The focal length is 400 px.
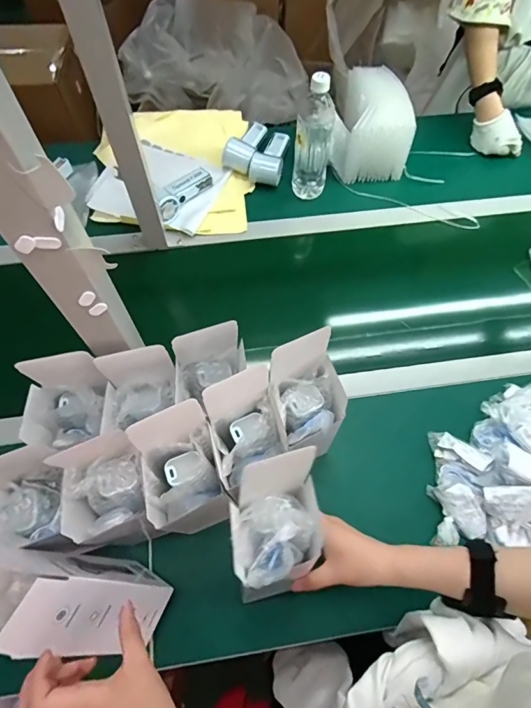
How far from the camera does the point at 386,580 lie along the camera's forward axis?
412 mm

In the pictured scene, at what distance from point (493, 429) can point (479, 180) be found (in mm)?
584

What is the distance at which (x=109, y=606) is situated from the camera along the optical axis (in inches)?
15.69

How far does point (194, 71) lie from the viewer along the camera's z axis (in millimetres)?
1450

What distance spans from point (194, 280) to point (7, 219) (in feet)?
2.444

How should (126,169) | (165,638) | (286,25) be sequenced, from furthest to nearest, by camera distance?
(286,25) → (126,169) → (165,638)

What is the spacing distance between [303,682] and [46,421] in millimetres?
469

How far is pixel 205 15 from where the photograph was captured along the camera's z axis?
1.377m

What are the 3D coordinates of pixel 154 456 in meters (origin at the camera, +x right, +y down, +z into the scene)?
(-0.114, 0.105, 0.413)

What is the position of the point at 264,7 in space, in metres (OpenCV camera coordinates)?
(-0.004, -1.346, 1.565)

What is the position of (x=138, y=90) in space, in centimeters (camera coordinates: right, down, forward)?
(-48.1, -99.5, 152.1)

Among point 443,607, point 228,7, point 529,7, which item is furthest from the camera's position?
point 228,7

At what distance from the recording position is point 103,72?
0.492 meters

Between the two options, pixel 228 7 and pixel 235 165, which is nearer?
pixel 235 165

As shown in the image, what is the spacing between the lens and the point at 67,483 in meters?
0.381

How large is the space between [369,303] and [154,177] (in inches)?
23.53

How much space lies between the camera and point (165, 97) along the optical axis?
1.617 metres

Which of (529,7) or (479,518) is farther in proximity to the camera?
(529,7)

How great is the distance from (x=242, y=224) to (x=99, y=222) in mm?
274

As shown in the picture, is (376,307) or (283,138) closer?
(283,138)

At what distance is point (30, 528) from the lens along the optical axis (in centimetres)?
39.4

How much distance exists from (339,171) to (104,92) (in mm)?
487

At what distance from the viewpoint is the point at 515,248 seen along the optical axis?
844 millimetres
